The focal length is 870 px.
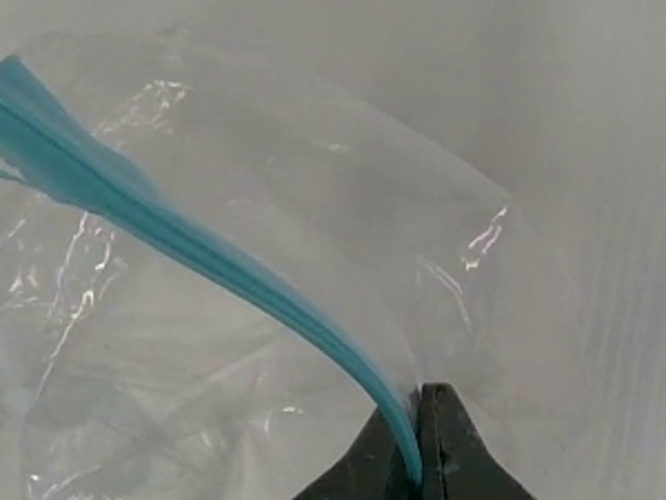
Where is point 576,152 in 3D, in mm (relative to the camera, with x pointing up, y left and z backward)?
(29, -72, -253)

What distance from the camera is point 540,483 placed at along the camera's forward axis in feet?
0.837

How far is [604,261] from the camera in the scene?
250mm

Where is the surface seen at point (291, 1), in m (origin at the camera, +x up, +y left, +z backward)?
(0.079, 0.012, -0.284)

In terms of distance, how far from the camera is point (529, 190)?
25.8 cm

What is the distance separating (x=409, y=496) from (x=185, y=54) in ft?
0.749

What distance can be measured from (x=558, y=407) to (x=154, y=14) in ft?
0.603

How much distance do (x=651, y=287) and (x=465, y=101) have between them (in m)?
0.079

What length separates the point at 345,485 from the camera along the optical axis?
9.8 cm

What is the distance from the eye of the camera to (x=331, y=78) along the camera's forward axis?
28.0 centimetres

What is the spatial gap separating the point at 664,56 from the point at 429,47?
71mm

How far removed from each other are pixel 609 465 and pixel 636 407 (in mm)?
19

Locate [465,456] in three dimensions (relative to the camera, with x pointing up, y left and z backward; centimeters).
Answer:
(-2.6, -1.7, -10.7)

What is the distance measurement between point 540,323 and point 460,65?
82 millimetres

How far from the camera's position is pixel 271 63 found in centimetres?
28.7

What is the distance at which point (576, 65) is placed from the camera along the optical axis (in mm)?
253

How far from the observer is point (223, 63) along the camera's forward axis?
0.958 feet

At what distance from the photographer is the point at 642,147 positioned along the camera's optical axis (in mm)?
246
